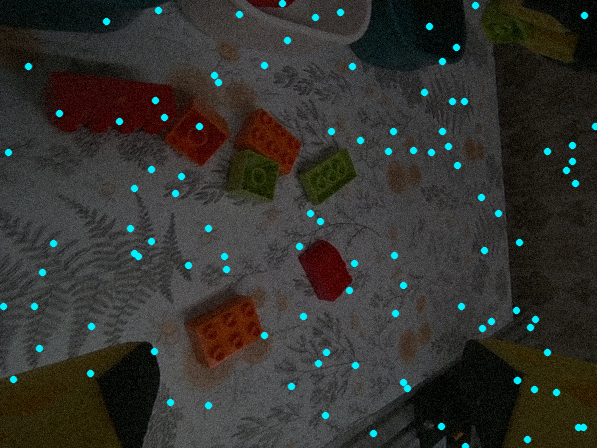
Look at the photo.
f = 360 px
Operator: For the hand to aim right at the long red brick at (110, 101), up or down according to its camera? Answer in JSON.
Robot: {"answer": "up"}
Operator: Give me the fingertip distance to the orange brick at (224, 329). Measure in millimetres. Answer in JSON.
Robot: {"answer_mm": 173}
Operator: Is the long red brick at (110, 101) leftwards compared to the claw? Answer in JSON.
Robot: {"answer": true}
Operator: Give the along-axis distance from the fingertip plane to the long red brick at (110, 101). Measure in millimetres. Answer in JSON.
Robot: {"answer_mm": 139}
